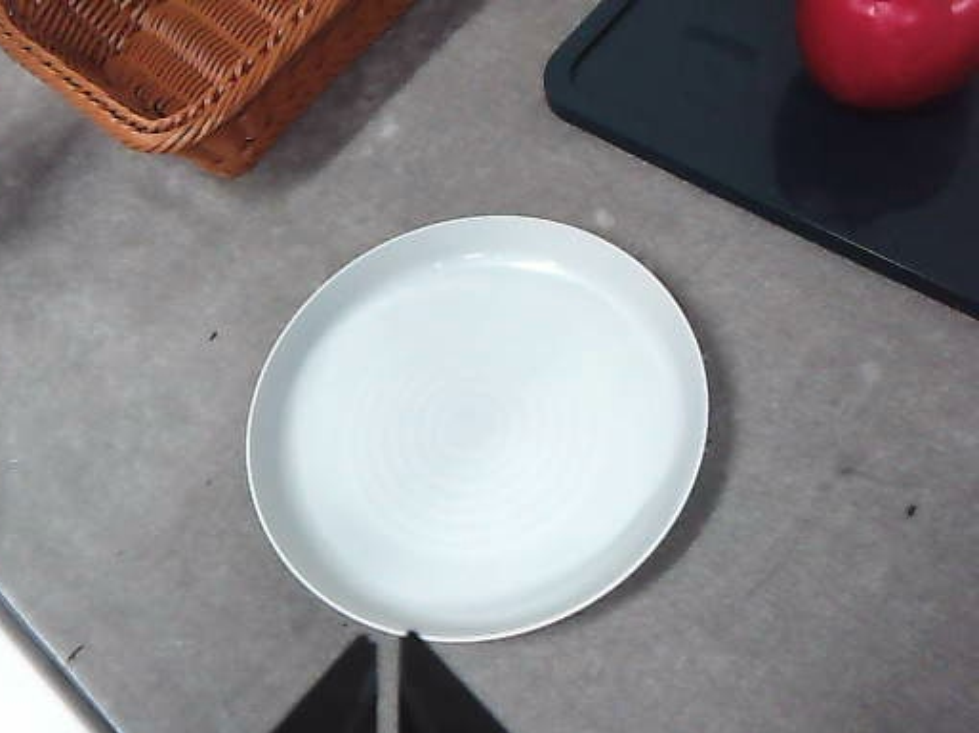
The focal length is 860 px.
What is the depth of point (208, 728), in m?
0.342
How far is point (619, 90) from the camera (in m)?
0.398
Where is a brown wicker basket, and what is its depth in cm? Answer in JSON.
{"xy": [163, 81], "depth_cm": 48.6}
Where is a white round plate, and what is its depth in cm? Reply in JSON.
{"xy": [476, 438], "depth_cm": 35.3}
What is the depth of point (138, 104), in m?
0.484
